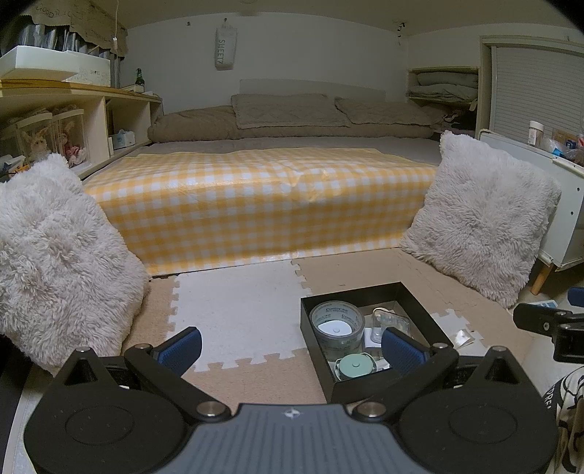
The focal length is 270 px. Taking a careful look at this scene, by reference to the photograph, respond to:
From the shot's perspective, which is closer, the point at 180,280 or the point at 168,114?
the point at 180,280

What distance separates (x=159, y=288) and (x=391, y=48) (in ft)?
7.904

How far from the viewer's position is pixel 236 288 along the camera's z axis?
22.97 inches

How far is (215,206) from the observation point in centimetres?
54.3

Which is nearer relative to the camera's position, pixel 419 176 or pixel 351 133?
pixel 419 176

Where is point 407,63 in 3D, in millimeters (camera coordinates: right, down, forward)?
(1004, -1738, 1704)

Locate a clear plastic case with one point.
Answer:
[392, 321]

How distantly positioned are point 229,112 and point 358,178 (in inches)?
51.37

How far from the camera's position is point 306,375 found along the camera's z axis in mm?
393

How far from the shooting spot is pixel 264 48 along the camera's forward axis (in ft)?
4.839

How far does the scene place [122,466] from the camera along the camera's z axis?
0.114ft

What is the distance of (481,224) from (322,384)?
1.626 ft

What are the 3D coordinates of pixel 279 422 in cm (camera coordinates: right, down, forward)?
(-0.3, 3.7, 5.6)

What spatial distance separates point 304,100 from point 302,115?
211 millimetres

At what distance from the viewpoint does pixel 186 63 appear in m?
1.394

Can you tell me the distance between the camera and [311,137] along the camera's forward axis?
154.4cm

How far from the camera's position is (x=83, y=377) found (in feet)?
0.233

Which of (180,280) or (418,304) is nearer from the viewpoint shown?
(418,304)

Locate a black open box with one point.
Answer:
(416, 303)
